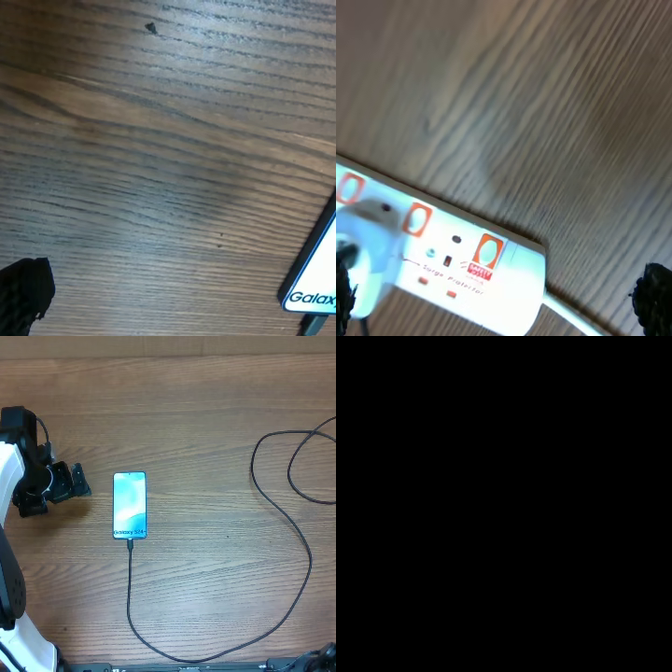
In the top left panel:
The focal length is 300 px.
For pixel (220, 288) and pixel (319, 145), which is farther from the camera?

pixel (220, 288)

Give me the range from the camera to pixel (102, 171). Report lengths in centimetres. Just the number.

13.7

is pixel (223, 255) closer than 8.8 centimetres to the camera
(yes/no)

no

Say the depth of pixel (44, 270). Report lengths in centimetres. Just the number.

9.7

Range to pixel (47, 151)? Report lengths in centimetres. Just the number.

13.0

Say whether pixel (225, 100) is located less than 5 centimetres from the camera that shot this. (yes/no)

no

